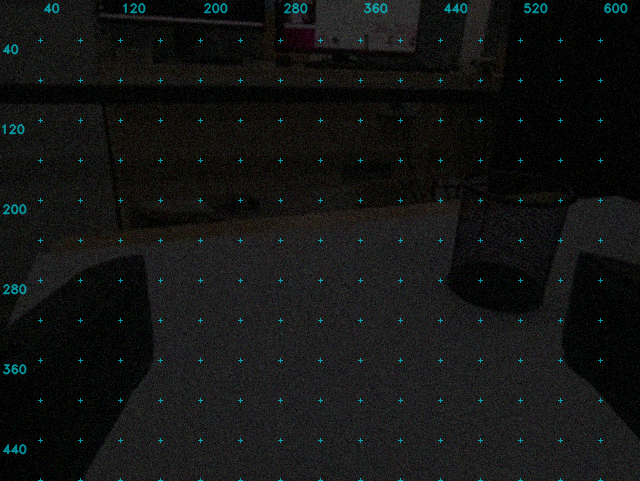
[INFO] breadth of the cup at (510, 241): 7.4 centimeters
